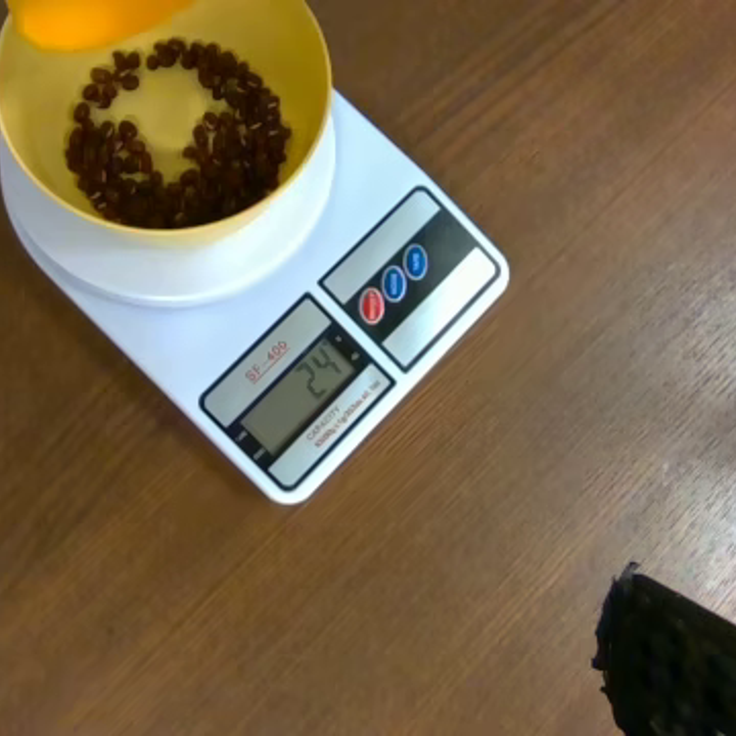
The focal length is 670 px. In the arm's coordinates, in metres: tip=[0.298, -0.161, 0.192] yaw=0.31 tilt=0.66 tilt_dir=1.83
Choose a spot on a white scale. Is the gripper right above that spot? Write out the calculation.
White scale: at (287, 326)
Spot straight below the gripper: (283, 535)
Error right in the picture ≈ 0.000 m
Error up in the picture ≈ 0.089 m
Picture right, in the arm's axes = (cos(yaw), sin(yaw)) = (cos(0.31), sin(0.31)) = (0.952, 0.305)
Picture up, in the arm's axes = (-sin(yaw), cos(yaw)) = (-0.305, 0.952)
Move = error right · picture right + error up · picture up = 0.000 · (0.952, 0.305) + 0.089 · (-0.305, 0.952) = (-0.027, 0.085) m
New position = tip + move = (0.298, -0.161) + (-0.027, 0.085) = (0.271, -0.076) m
Length of the move = √((-0.027)² + 0.085²) = 0.089 m
Lined up (within 0.02 m)? 0.089 ≥ 0.02, so no
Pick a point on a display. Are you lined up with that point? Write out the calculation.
Display: at (317, 375)
Spot straight below the gripper: (283, 535)
Error right in the picture ≈ 0.014 m
Error up in the picture ≈ 0.069 m
Picture right, in the arm's axes = (cos(yaw), sin(yaw)) = (cos(0.31), sin(0.31)) = (0.952, 0.305)
Picture up, in the arm's axes = (-sin(yaw), cos(yaw)) = (-0.305, 0.952)
Move = error right · picture right + error up · picture up = 0.014 · (0.952, 0.305) + 0.069 · (-0.305, 0.952) = (-0.008, 0.070) m
New position = tip + move = (0.298, -0.161) + (-0.008, 0.070) = (0.290, -0.091) m
Length of the move = √((-0.008)² + 0.070²) = 0.070 m
Lined up (within 0.02 m)? 0.070 ≥ 0.02, so no
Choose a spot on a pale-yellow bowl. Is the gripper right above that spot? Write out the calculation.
Pale-yellow bowl: at (277, 52)
Spot straight below the gripper: (283, 535)
Error right in the picture ≈ -0.007 m
Error up in the picture ≈ 0.191 m
Picture right, in the arm's axes = (cos(yaw), sin(yaw)) = (cos(0.31), sin(0.31)) = (0.952, 0.305)
Picture up, in the arm's axes = (-sin(yaw), cos(yaw)) = (-0.305, 0.952)
Move = error right · picture right + error up · picture up = -0.007 · (0.952, 0.305) + 0.191 · (-0.305, 0.952) = (-0.065, 0.180) m
New position = tip + move = (0.298, -0.161) + (-0.065, 0.180) = (0.233, 0.019) m
Length of the move = √((-0.065)² + 0.180²) = 0.191 m
Lined up (within 0.02 m)? 0.191 ≥ 0.02, so no
